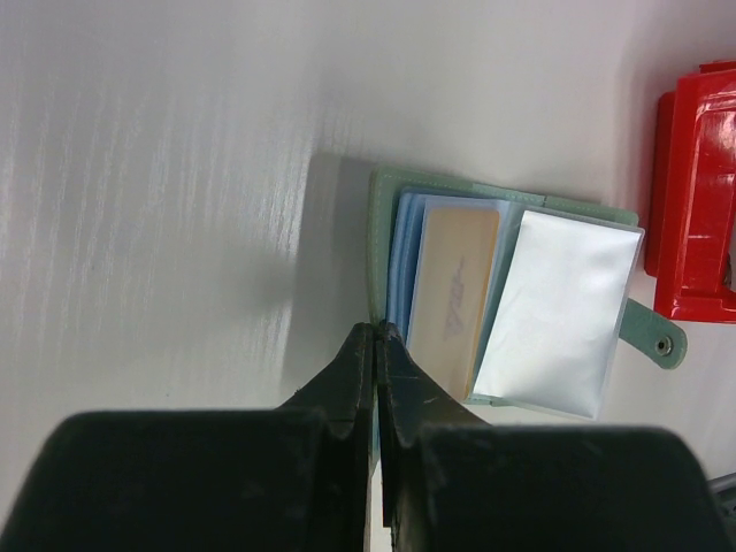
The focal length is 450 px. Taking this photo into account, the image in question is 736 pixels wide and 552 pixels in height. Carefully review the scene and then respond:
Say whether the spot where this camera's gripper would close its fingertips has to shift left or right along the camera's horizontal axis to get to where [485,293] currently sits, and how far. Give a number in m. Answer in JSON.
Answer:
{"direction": "right", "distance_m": 0.045}

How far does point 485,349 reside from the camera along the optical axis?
20.4 centimetres

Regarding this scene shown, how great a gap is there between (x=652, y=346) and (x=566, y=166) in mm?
107

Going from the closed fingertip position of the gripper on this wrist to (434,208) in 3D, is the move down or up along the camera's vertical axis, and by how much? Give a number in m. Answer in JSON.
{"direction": "up", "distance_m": 0.042}

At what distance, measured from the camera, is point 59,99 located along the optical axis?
11.4 centimetres

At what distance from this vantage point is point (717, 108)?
0.637 ft

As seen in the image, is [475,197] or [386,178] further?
[475,197]

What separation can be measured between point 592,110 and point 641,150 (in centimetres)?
4.6

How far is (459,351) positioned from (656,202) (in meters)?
0.143

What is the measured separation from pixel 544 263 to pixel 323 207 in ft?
0.343

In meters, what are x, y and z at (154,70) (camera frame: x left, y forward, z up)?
(0.060, 0.122, 0.056)

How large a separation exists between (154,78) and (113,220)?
0.135 ft

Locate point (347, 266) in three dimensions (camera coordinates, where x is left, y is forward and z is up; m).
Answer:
(0.010, 0.168, 0.004)

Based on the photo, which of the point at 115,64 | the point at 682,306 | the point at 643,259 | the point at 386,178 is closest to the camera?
the point at 115,64

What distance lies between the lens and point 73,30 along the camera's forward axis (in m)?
0.111

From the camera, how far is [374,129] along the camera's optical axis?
0.517 ft

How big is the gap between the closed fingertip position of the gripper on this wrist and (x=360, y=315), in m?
0.029

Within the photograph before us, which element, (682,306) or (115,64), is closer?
(115,64)

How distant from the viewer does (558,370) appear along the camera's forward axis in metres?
0.211

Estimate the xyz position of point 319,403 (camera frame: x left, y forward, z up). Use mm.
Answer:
(10, 82, -23)

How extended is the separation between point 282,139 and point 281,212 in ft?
0.077

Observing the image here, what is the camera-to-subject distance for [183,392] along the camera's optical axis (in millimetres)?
152

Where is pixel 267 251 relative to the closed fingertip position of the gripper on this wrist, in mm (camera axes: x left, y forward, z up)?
(37, 3, 28)

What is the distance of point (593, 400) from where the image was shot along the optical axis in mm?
214

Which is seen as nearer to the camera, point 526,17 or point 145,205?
point 145,205

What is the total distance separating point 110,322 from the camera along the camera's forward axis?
13.5 cm

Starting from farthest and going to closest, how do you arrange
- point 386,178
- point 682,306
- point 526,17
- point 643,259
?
point 643,259, point 682,306, point 526,17, point 386,178
